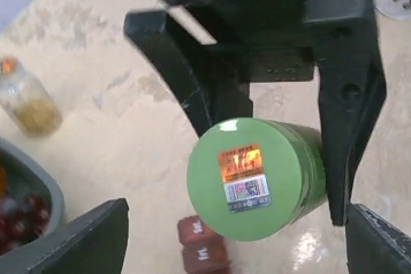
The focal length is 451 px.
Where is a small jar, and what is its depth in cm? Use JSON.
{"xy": [23, 94], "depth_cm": 50.4}
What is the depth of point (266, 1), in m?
0.17
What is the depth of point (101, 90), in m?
0.59
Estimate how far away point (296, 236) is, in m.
0.43
